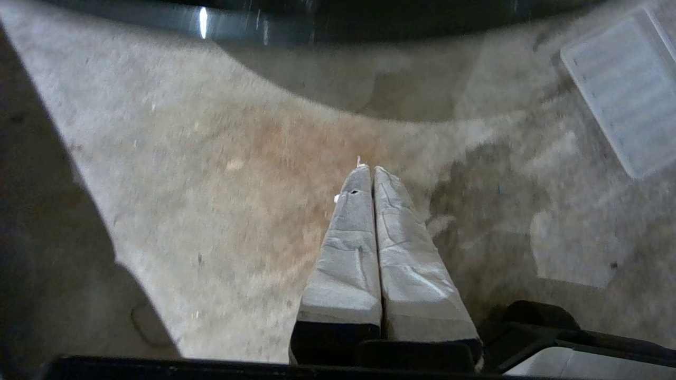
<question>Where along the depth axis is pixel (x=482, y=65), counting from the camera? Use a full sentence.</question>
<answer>Pixel (x=482, y=65) sits 23.7 inches from the camera.</answer>
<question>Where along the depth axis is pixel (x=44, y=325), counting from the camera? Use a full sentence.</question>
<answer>Pixel (x=44, y=325) sits 22.0 inches from the camera.</answer>
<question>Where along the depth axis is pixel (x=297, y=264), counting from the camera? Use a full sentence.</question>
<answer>Pixel (x=297, y=264) sits 22.7 inches from the camera.</answer>
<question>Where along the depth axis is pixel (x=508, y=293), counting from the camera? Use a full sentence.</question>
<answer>Pixel (x=508, y=293) sits 23.1 inches from the camera.</answer>
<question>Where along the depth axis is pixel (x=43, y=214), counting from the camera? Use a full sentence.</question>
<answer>Pixel (x=43, y=214) sits 22.3 inches from the camera.</answer>
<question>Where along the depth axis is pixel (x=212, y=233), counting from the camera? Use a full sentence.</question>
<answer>Pixel (x=212, y=233) sits 22.6 inches from the camera.</answer>
